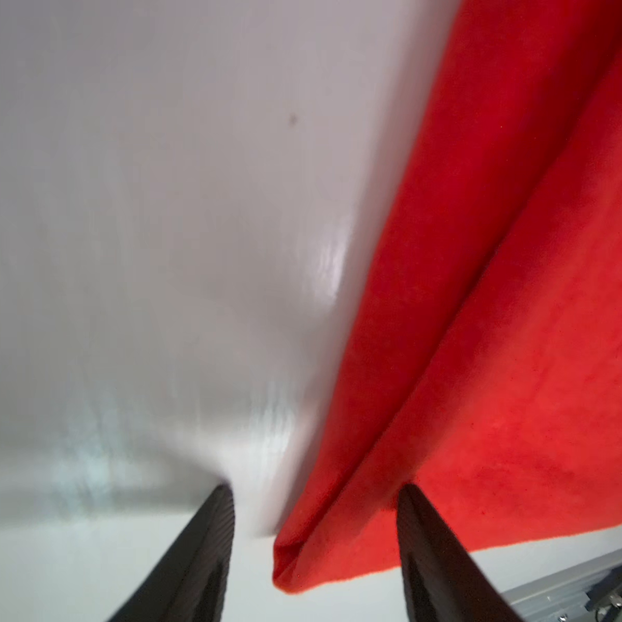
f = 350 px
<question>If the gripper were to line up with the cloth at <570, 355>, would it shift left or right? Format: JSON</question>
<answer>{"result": "right"}</answer>
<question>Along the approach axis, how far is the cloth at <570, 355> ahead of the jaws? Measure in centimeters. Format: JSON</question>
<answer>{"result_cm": 1.0}</answer>
